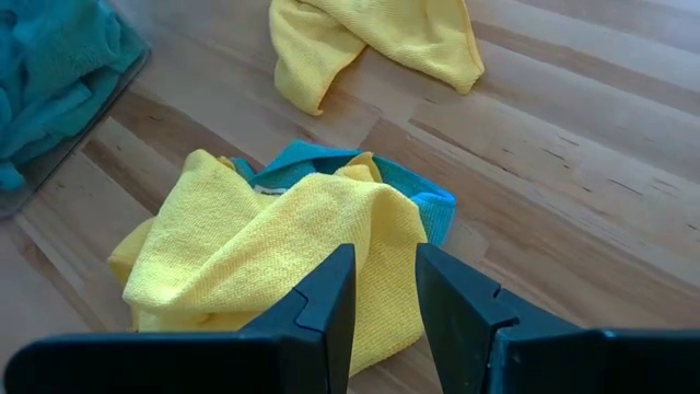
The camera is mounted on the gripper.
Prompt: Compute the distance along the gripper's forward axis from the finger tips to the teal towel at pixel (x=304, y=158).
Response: 15.7 cm

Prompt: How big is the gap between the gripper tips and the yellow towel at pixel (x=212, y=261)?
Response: 12.7 cm

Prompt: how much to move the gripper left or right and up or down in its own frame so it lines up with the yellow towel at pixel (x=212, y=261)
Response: left 9.1 cm / down 4.6 cm

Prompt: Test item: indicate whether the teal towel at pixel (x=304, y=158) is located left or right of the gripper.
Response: left

